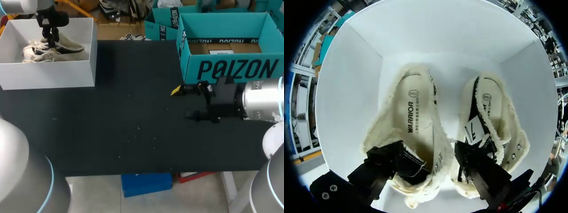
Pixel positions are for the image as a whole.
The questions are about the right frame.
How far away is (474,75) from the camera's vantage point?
0.555 ft

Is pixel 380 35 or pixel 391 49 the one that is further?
pixel 391 49

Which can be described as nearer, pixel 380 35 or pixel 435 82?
pixel 380 35

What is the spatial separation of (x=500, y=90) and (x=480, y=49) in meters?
0.090

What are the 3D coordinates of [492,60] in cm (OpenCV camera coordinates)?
(15.4, -11.8, 16.3)

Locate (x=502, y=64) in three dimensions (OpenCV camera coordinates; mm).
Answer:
(185, -111, 162)

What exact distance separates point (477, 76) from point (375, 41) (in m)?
0.207

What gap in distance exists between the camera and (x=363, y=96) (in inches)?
5.35

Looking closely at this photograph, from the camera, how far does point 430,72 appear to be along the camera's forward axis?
0.550ft

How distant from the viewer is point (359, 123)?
0.126m

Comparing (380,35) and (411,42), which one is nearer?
(380,35)

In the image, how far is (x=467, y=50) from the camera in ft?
0.498

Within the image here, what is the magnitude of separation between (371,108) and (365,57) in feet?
0.323

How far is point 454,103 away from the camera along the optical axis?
0.565 ft

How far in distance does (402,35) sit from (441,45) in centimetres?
7.5

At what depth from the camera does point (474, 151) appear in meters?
0.073

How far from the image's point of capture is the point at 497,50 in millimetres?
122
